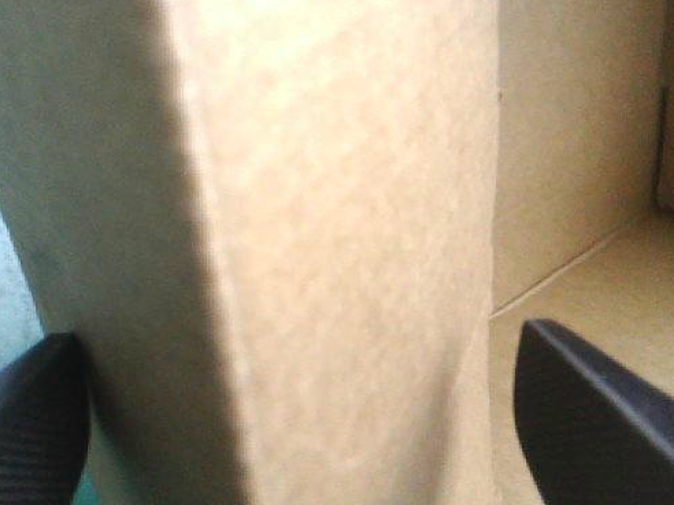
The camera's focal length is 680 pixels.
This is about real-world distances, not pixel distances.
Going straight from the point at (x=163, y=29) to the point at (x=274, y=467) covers 6 centimeters.
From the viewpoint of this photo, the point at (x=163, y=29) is 6 centimeters away.
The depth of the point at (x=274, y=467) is 9 centimeters.
